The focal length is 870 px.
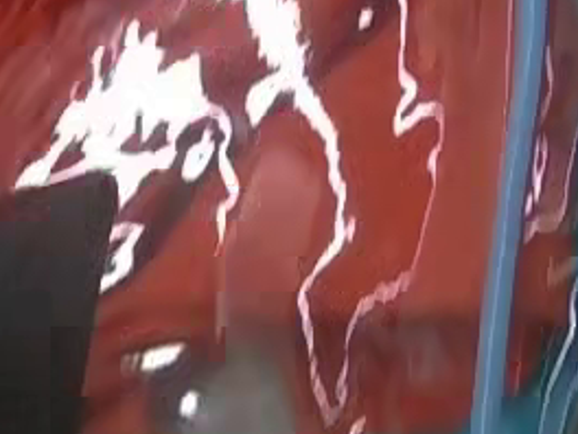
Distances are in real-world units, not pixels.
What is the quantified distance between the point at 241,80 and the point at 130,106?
0.065 ft

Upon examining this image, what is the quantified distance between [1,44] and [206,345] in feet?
0.209

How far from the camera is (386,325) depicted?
11.5cm

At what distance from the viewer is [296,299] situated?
0.121 m

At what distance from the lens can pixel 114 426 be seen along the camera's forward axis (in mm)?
136

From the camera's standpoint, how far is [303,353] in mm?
122

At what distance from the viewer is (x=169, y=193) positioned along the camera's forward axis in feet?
0.439

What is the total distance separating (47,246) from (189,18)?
7.1cm

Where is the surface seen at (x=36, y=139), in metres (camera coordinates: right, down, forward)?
(-0.042, -0.013, 0.145)

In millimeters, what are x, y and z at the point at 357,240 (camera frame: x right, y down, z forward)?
(9, 3, 118)

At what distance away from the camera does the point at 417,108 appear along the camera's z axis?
0.396 ft

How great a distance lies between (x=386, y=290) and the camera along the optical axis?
11.5 centimetres

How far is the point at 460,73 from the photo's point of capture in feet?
0.392

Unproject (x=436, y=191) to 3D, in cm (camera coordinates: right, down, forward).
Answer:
(2.0, -0.4, 11.6)

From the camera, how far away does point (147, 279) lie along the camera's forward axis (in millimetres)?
131
